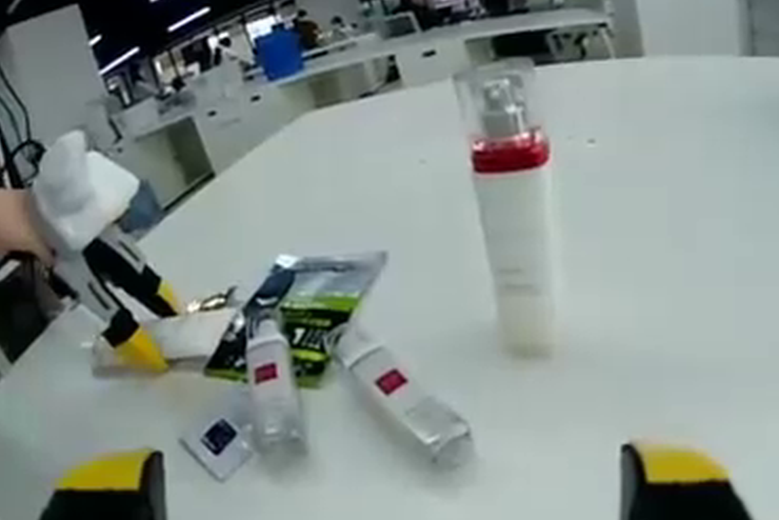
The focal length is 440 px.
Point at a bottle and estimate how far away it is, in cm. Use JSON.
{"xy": [510, 148], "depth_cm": 19.3}
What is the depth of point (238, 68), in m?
3.005
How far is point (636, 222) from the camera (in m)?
0.330
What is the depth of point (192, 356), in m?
0.337
